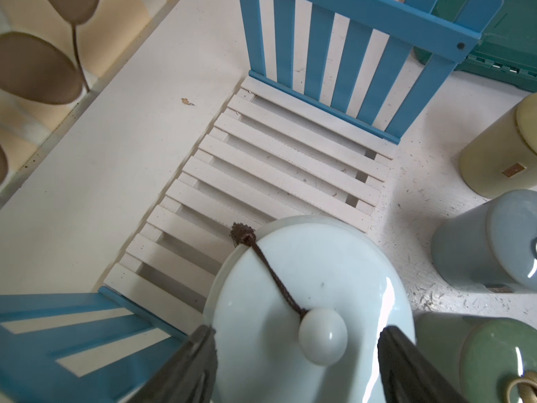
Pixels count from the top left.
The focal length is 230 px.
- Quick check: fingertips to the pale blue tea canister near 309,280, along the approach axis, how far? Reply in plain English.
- The gripper's remaining advance to be level with the pale blue tea canister near 309,280 is 0.9 inches.
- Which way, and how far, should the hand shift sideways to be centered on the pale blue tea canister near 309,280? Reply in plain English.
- The lateral offset of the pale blue tea canister near 309,280 from the gripper fingertips is 0.2 inches to the right.
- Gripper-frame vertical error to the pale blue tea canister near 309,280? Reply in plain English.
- According to the wrist camera, the pale blue tea canister near 309,280 sits relative to the claw's center line at 0.3 inches up.
